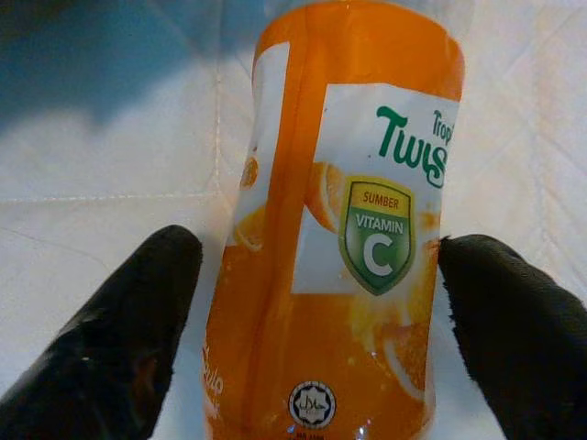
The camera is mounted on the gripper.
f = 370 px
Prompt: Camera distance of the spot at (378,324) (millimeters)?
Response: 77 millimeters.

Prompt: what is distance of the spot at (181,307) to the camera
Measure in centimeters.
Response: 8.6 centimeters.

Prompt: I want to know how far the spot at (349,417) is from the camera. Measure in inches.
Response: 2.8 inches.

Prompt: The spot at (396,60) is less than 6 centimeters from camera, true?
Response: Nope.

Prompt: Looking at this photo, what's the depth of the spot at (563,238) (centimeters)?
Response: 12.3 centimeters.

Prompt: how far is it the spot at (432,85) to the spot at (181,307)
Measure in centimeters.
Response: 7.8 centimeters.

